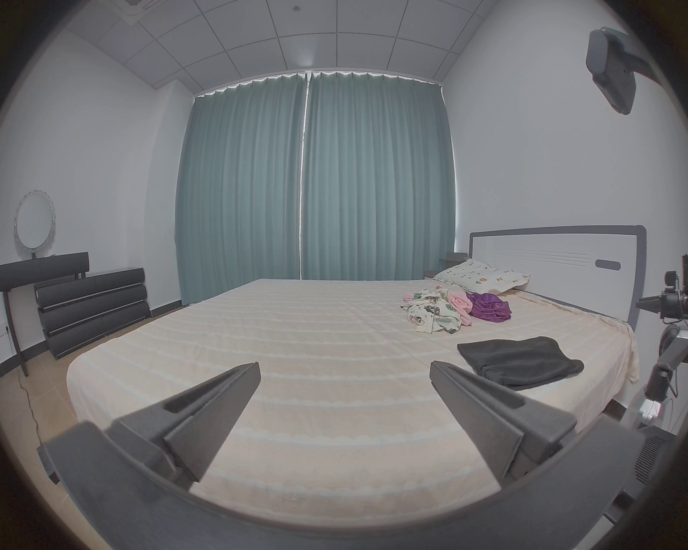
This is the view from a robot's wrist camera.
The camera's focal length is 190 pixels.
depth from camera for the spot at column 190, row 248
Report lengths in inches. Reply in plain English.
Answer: The z-distance from the camera to the spot at column 190, row 248 is 72.1 in.
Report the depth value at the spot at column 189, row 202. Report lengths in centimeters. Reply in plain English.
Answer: The distance from the camera to the spot at column 189, row 202 is 174.3 cm.
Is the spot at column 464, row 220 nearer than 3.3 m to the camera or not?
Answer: Yes.
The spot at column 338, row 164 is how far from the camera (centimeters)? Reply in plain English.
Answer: The camera sees the spot at column 338, row 164 at a depth of 175.7 cm.
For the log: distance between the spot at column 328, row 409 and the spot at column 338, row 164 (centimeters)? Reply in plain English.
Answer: Going straight from the spot at column 328, row 409 to the spot at column 338, row 164 covers 202.5 cm.
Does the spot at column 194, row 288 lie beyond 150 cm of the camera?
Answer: Yes.
